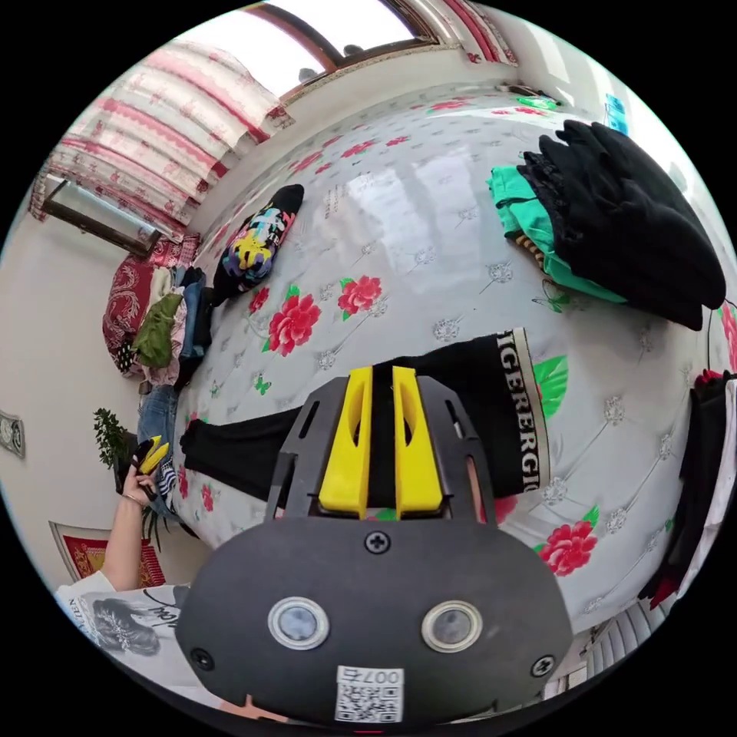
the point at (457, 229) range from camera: 33.3 centimeters
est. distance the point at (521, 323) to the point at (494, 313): 4.2 centimeters
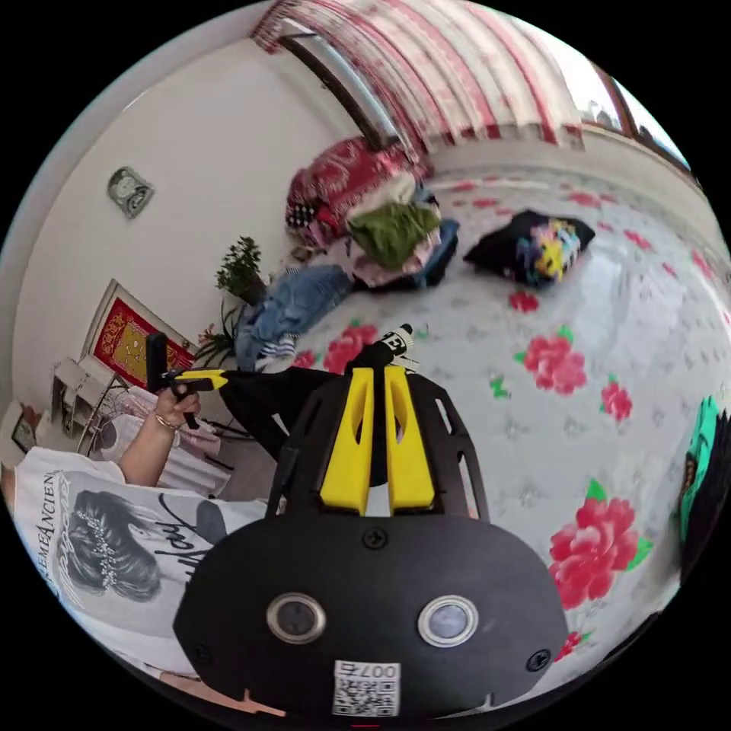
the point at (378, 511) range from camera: 41.9 centimeters
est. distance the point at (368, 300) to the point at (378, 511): 74.1 centimeters
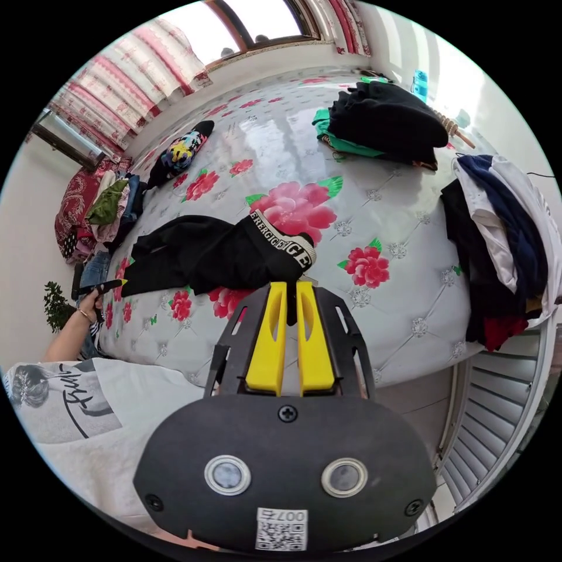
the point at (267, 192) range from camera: 42.7 centimeters
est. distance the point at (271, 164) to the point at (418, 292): 55.4 centimeters
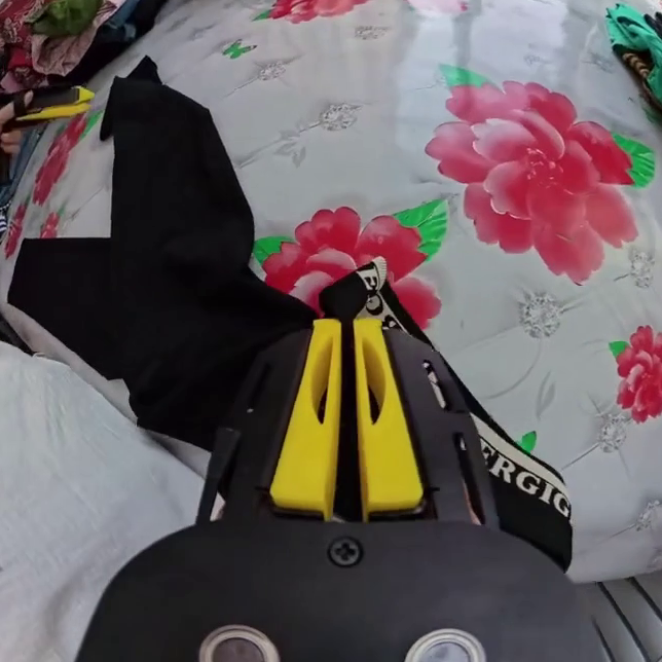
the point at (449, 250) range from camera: 22.3 centimeters
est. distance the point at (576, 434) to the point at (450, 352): 14.2 centimeters
